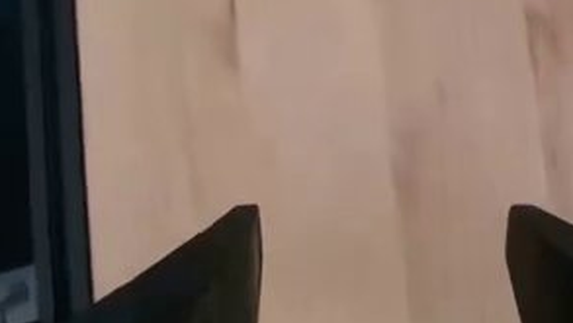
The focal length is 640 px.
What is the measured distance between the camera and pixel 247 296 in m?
0.092

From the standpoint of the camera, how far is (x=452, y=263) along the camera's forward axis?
0.188 m

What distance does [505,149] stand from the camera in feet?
0.610

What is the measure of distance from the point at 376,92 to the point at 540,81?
1.96 inches

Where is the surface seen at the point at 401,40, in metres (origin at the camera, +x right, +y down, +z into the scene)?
(0.036, -0.038, 0.194)

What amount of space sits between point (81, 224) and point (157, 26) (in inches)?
2.74

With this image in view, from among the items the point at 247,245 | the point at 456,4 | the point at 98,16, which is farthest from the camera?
the point at 98,16

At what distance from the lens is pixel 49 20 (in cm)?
21.9

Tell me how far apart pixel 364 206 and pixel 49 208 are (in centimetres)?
10.4

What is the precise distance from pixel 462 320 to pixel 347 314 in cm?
3.4

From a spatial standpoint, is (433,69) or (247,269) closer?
(247,269)

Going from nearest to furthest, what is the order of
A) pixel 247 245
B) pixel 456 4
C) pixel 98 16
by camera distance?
pixel 247 245
pixel 456 4
pixel 98 16

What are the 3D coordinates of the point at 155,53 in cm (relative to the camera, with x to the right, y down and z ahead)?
(-4.3, -3.6, 21.2)

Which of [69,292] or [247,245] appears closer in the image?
[247,245]

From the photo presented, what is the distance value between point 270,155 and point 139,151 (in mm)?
44

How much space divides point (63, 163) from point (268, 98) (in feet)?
0.237

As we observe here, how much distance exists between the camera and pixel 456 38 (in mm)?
191

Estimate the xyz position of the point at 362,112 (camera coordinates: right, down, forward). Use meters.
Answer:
(0.024, -0.015, 0.196)

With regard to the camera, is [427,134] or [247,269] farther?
[427,134]

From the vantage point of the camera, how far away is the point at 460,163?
0.189 m

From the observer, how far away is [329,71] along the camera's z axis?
19.9cm

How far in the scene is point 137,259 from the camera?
0.210 m

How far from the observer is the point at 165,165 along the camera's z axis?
21.0 centimetres
